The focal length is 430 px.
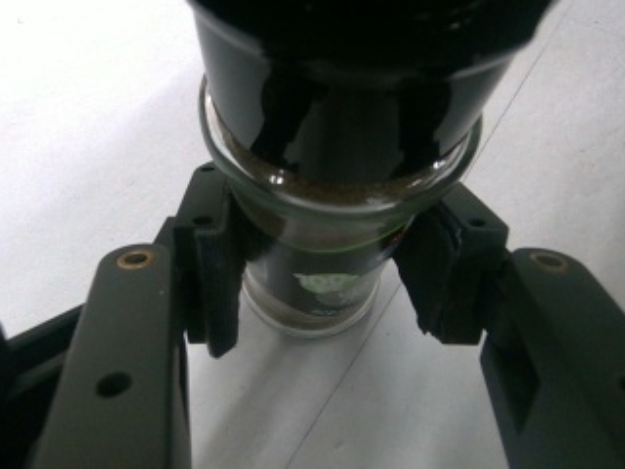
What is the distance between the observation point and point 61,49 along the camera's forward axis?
0.561 ft

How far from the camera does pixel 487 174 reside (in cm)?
15.6

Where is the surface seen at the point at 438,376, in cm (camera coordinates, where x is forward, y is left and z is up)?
(12.3, -3.6, -4.1)

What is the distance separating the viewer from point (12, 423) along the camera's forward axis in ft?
0.134

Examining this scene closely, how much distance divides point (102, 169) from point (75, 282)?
4.3cm

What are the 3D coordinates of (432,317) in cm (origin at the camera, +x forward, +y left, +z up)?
(6.8, -1.9, -1.3)

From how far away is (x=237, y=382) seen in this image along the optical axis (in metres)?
0.118

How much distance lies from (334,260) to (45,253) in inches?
4.32

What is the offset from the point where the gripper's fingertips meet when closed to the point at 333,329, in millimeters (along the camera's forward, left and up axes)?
(7, -6, -30)

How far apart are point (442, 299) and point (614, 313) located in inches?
0.90

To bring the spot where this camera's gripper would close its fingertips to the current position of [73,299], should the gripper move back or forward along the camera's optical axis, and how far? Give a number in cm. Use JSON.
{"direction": "forward", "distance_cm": 1.8}

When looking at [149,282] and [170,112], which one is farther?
[170,112]

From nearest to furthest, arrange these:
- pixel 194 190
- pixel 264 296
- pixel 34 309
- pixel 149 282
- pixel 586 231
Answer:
pixel 149 282
pixel 194 190
pixel 264 296
pixel 34 309
pixel 586 231

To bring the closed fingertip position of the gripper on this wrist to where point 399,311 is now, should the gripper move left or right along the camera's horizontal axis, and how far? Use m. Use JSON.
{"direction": "right", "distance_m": 0.027}

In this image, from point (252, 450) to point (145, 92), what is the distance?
13.4 cm

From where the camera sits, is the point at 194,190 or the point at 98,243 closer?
the point at 194,190

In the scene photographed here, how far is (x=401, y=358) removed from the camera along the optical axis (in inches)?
4.90

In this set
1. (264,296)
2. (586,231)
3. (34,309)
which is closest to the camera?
(264,296)

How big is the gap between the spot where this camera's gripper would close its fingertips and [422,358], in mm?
55

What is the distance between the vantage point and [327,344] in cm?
12.5

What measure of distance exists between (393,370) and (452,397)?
1.7 cm

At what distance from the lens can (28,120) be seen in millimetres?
154

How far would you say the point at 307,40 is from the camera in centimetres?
3.1

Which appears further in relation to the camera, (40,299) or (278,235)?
(40,299)

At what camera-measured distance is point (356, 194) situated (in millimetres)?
49

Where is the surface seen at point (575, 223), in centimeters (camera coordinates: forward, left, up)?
(14.9, -9.0, 0.4)
